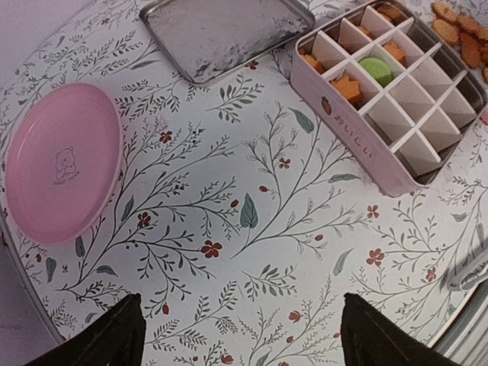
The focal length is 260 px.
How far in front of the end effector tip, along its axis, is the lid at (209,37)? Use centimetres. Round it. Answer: The lid at (209,37): 27 centimetres.
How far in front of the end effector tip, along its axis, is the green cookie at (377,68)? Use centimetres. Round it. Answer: The green cookie at (377,68): 19 centimetres.
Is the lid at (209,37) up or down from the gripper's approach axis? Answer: It's up in the gripper's frame.
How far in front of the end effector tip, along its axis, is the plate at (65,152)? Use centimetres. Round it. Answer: The plate at (65,152): 19 centimetres.
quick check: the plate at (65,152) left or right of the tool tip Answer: My answer: left.
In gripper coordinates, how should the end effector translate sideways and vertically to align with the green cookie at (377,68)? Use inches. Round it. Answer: It's 5 inches right and 4 inches up.
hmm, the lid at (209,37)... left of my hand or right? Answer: The answer is left.
